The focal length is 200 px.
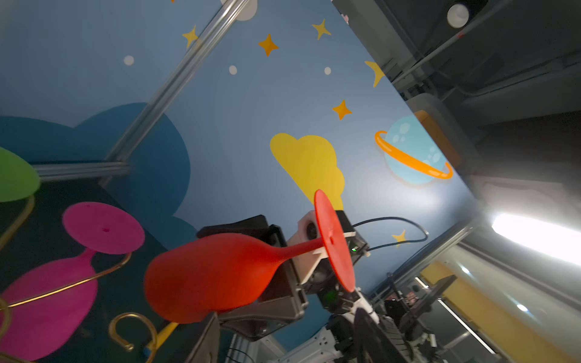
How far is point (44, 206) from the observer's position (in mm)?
519

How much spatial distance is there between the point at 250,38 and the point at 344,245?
70.8 cm

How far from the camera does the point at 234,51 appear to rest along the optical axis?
64.2 cm

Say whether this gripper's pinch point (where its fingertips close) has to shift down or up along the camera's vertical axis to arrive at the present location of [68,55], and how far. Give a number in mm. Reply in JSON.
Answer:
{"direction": "up", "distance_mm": 315}

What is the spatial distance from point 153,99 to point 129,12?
0.849ft

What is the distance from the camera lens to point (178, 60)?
61.5cm

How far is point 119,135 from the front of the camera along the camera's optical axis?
657mm

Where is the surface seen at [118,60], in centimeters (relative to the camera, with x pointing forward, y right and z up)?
(47.5, -38.9, 30.6)

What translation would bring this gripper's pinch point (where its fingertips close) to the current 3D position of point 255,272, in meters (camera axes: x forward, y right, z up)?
(0.067, -0.023, -0.001)

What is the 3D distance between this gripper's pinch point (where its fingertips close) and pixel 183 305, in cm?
10.9

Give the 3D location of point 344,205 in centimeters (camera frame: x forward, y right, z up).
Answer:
(74.3, 21.1, -1.4)

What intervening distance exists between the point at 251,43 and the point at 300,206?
0.519m

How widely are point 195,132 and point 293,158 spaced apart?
345 millimetres

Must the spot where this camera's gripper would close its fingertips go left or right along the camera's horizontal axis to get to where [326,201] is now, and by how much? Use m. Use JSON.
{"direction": "right", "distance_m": 0.032}

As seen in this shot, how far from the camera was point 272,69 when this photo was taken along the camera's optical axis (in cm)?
65.0

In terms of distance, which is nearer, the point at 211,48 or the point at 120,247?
the point at 120,247

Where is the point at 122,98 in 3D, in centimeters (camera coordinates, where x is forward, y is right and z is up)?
(56.0, -44.8, 26.5)

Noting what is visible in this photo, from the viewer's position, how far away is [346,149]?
70.0 cm

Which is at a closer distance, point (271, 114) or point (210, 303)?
point (210, 303)

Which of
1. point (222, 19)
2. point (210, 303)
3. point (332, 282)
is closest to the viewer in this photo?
point (210, 303)

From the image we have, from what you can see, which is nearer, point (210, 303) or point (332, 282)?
point (210, 303)

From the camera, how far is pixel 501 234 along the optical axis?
603 millimetres

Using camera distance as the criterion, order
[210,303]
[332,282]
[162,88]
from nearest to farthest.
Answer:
[210,303], [332,282], [162,88]

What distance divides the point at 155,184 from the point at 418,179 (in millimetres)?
941

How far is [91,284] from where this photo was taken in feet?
0.806

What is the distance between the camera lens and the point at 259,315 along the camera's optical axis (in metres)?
0.178

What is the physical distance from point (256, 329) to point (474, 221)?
0.855m
